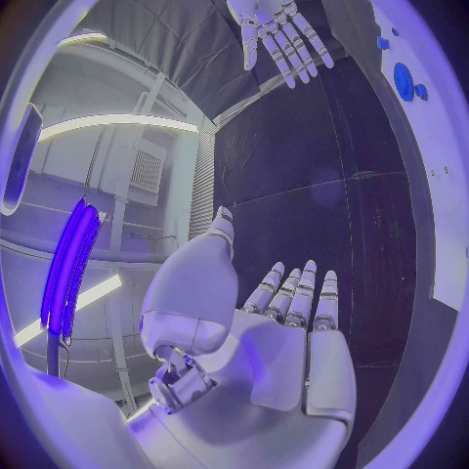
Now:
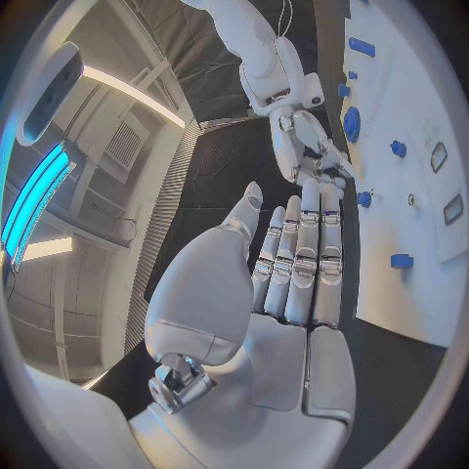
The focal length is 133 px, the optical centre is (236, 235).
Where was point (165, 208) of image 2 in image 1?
[201, 215]
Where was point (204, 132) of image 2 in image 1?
[220, 127]
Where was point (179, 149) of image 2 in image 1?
[199, 153]
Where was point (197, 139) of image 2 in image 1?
[215, 136]
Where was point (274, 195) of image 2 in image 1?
[313, 169]
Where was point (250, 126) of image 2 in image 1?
[267, 101]
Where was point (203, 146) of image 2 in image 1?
[223, 140]
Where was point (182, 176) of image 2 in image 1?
[209, 179]
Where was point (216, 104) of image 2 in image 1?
[224, 94]
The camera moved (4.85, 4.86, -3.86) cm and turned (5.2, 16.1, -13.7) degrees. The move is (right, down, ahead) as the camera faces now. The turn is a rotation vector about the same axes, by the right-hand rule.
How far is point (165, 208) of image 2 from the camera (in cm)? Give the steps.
Match in image 1: (201, 215)
Lens distortion: too large to triangulate
Depth ≈ 128.8 cm
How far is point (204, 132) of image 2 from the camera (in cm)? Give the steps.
Match in image 1: (220, 127)
Lens distortion: too large to triangulate
Depth ≈ 135.6 cm
